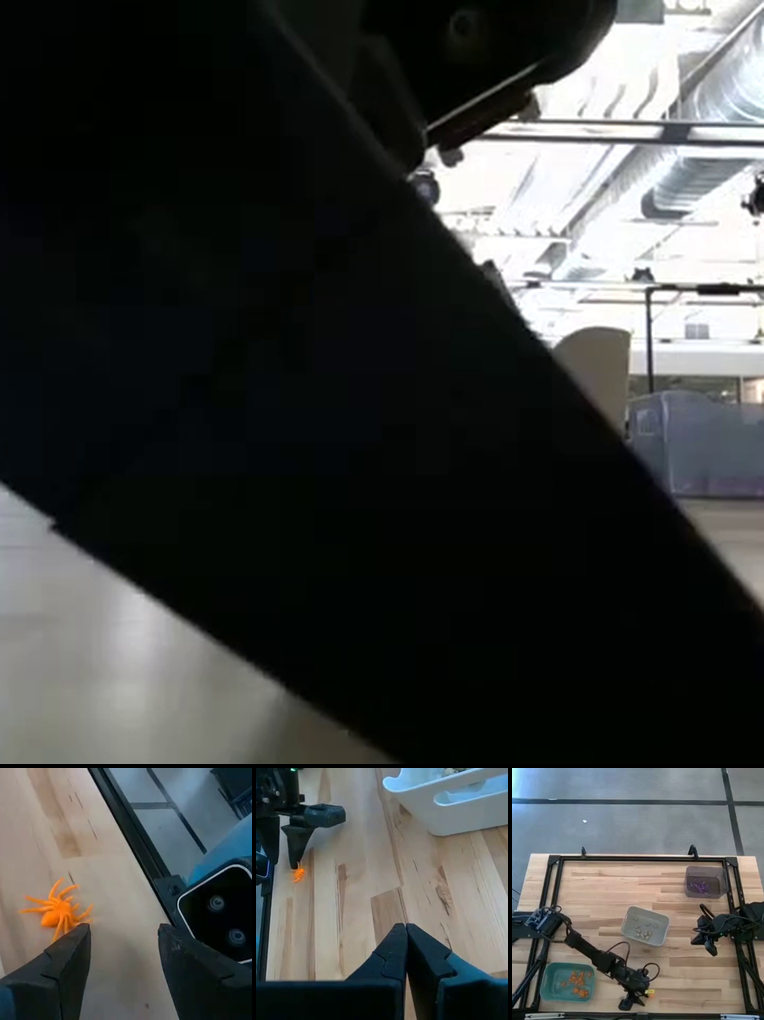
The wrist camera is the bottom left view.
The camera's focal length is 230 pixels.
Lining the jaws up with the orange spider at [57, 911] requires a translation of 1.3in left and 0.4in up.
